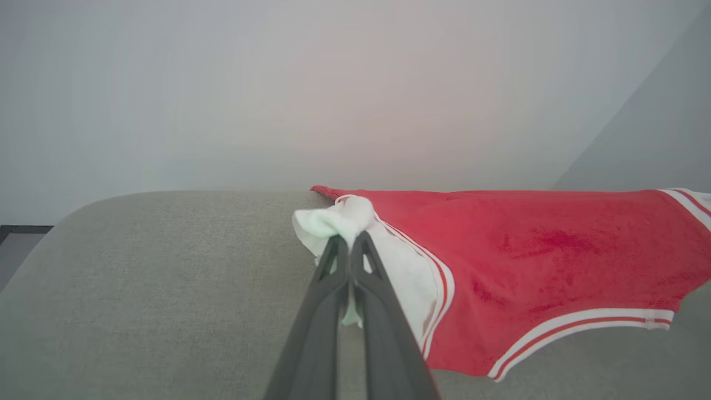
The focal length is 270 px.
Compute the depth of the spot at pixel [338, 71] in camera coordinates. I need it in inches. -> 15.8 inches
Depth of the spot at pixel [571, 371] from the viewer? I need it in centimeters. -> 22.0 centimeters
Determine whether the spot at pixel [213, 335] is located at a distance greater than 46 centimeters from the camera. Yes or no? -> No
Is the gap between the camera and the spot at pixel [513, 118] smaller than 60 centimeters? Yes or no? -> Yes
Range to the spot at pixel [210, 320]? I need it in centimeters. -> 22.3 centimeters
